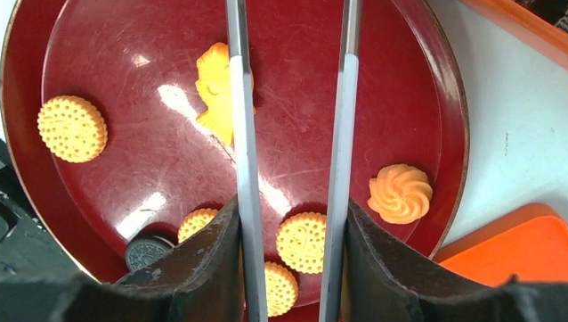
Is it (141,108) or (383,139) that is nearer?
(383,139)

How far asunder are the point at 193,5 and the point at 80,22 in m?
0.078

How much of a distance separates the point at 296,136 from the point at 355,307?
0.164 metres

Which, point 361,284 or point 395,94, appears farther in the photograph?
point 395,94

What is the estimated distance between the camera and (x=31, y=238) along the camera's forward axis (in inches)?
13.06

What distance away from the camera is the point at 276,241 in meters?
0.276

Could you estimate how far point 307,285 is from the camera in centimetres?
29.8

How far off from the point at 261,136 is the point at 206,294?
0.193 meters

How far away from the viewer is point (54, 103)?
262 mm

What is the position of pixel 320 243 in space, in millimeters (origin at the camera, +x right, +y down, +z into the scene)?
(26, 57, 269)

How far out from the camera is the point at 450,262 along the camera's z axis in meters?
0.267

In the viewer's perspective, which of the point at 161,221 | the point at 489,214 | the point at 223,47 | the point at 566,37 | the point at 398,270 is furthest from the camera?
the point at 161,221

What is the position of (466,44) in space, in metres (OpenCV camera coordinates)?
(0.107, -0.068, 0.219)

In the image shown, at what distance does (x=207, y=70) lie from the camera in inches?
9.10

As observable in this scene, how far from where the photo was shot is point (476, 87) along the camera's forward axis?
22.7 centimetres

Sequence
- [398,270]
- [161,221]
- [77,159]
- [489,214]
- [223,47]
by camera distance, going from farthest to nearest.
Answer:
[161,221]
[77,159]
[489,214]
[223,47]
[398,270]

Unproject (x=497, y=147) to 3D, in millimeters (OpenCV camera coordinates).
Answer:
(136, -8, 238)

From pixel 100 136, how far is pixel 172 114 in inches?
2.11

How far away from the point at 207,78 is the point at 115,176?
115mm

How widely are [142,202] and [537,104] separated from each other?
10.94 inches

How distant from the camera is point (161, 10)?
0.237 m

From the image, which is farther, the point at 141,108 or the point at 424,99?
the point at 141,108

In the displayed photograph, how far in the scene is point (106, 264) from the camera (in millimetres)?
311
